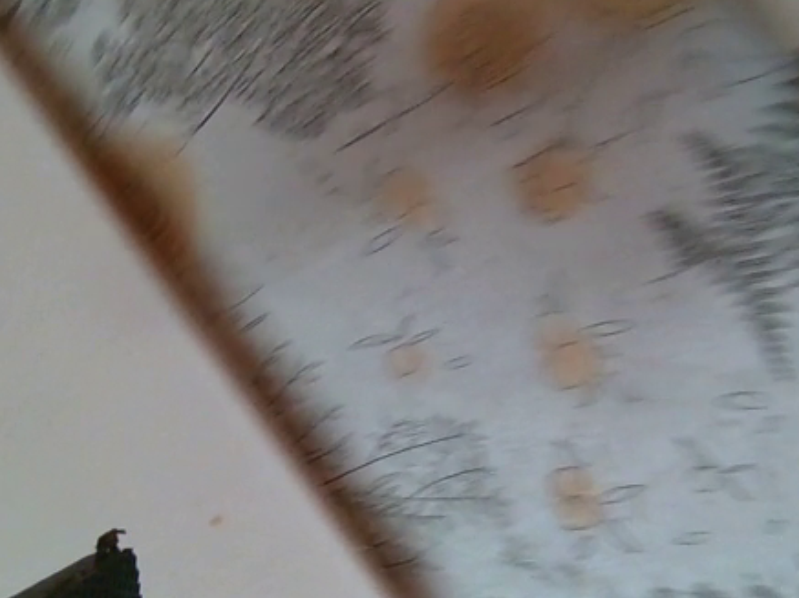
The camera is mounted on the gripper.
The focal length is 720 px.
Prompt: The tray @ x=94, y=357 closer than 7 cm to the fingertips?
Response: No

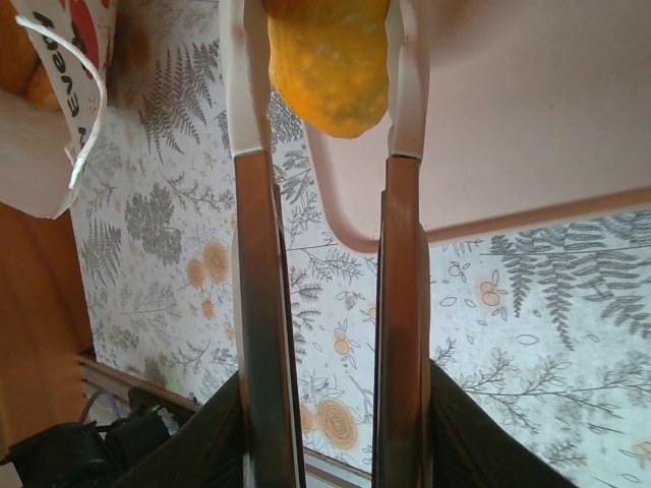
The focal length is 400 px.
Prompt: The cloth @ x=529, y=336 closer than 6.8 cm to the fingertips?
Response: No

